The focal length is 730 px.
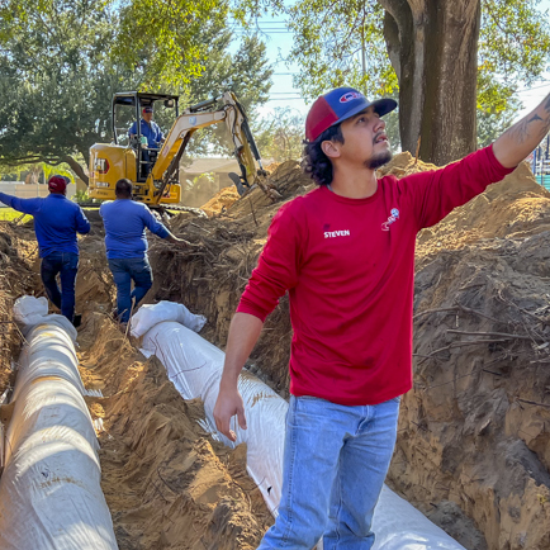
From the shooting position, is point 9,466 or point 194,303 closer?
point 9,466

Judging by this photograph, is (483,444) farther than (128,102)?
No

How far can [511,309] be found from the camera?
14.7 feet

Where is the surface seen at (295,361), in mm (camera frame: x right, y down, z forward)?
(77, 318, 2661)

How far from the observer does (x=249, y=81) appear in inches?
1406

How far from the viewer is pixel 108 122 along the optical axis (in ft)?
107

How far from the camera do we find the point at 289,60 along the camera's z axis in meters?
17.5

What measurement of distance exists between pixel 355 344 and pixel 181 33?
504 inches

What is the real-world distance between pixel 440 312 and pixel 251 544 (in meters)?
2.20

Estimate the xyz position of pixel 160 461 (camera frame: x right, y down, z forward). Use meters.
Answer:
(-0.83, 1.35, 5.27)

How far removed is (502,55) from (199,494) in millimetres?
14278

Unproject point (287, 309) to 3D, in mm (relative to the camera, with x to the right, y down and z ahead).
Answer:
(124, 357, 7457)

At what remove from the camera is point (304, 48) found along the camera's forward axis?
54.8 ft

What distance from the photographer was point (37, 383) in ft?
18.7

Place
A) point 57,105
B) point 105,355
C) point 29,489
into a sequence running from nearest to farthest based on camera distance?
point 29,489, point 105,355, point 57,105

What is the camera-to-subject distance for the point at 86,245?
13.8 meters

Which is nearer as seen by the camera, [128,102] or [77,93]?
[128,102]

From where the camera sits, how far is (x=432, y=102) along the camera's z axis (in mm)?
11354

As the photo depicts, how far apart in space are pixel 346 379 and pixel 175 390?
13.6 ft

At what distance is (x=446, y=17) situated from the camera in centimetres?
1101

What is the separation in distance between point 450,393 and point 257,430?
55.3 inches

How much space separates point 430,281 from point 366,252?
330cm

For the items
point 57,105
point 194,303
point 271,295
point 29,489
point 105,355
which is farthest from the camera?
point 57,105
